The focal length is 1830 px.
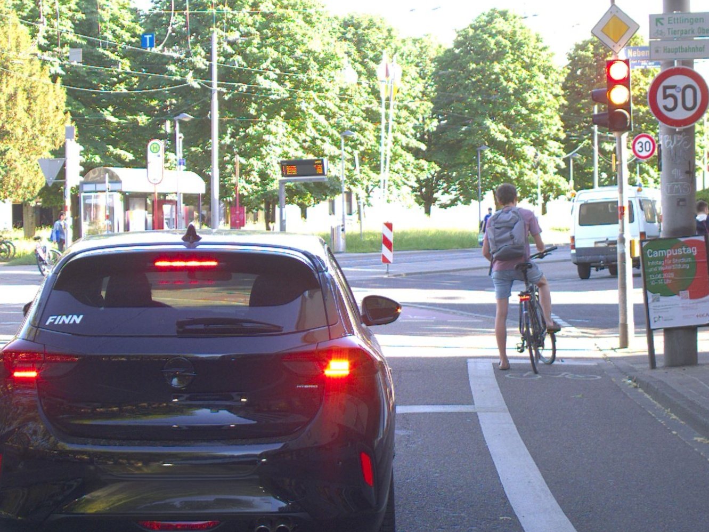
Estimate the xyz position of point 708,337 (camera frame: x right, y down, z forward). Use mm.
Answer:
(4314, 868, 22419)

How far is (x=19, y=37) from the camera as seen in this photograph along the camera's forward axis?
63.9 metres

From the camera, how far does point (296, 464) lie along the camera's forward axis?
6890mm

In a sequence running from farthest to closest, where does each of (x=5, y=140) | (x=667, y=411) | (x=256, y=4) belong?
(x=256, y=4) → (x=5, y=140) → (x=667, y=411)

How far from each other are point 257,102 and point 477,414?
62.6 meters

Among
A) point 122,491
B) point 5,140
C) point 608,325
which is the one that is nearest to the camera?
point 122,491

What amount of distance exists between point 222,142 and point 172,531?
69.3 m

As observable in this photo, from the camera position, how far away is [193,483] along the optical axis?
6887mm

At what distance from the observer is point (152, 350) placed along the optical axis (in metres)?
7.05

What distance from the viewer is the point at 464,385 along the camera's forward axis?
54.4 feet

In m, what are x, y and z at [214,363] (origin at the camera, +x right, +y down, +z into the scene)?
(-0.53, 0.37, 6.89)

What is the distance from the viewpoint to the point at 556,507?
9.58 m

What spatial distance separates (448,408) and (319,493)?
24.6 feet

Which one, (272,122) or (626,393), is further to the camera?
(272,122)

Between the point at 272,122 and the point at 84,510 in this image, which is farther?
the point at 272,122

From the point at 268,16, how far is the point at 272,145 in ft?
18.2

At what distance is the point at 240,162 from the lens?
249 feet

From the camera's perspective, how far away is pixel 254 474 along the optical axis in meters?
6.89

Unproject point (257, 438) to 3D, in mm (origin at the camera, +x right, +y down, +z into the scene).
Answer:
(-370, 653, 6961)

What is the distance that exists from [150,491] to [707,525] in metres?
3.36

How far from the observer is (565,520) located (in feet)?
30.6

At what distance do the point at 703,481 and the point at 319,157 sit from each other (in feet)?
219

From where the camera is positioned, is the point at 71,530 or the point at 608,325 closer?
the point at 71,530
